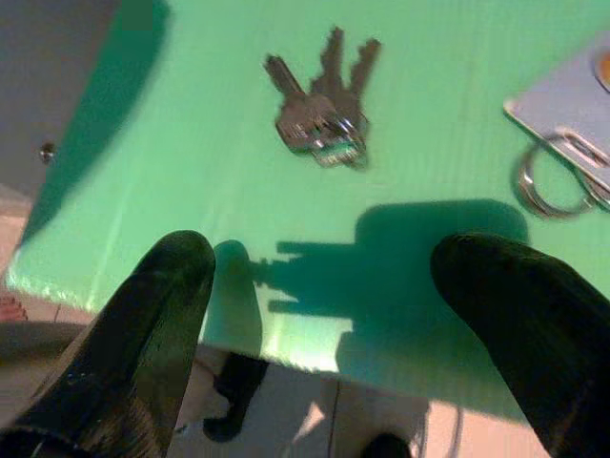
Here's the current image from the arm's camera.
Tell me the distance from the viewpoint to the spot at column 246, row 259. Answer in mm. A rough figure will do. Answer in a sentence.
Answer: That's 115 mm.
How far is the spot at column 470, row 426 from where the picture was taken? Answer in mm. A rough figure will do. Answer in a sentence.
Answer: I'd say 510 mm.
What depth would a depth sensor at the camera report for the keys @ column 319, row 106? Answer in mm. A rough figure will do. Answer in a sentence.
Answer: The camera is 118 mm from the keys @ column 319, row 106.
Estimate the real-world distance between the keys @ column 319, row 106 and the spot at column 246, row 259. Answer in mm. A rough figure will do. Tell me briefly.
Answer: Estimated: 52 mm.
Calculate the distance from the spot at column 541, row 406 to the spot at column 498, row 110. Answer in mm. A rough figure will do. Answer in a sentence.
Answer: It's about 79 mm.
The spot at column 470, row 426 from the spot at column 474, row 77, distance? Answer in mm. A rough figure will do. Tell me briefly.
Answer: Roughly 531 mm.
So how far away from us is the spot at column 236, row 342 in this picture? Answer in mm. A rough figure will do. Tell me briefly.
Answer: Somewhere near 110 mm.
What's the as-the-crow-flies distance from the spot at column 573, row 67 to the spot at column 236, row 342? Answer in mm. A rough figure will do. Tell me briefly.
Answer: Roughly 124 mm in a straight line.
